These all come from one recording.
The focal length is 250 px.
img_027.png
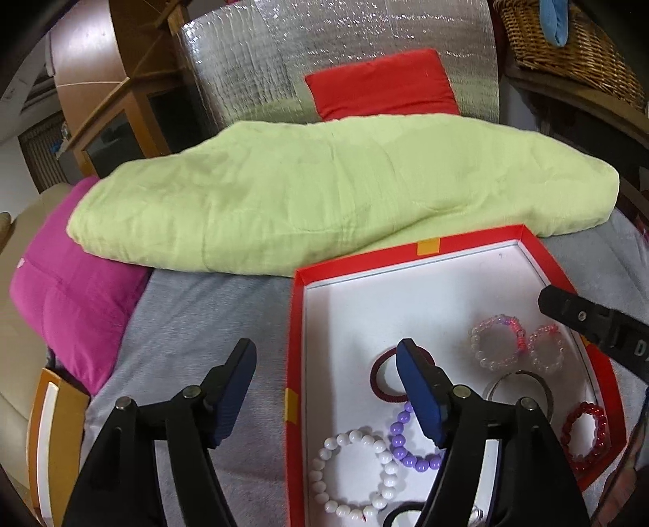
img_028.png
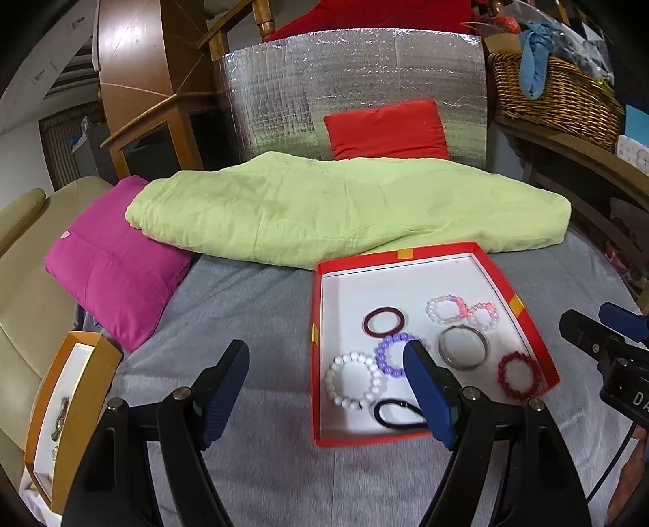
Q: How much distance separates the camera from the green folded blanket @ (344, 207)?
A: I'd say 15.5 in.
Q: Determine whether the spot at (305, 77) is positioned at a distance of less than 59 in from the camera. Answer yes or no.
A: yes
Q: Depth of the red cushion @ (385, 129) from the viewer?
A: It's 28.0 in away.
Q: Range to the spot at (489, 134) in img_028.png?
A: Maybe 28.2 in.
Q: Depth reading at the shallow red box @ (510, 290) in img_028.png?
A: It's about 10.5 in away.
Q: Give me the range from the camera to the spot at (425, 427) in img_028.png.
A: Looks like 7.6 in.
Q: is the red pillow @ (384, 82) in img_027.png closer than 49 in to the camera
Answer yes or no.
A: yes
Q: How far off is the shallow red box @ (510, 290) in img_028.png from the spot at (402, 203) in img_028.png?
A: It comes to 8.7 in.
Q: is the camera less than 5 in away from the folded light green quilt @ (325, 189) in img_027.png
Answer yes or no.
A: no
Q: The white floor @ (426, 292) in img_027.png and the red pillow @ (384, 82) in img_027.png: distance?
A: My estimate is 24.7 in.
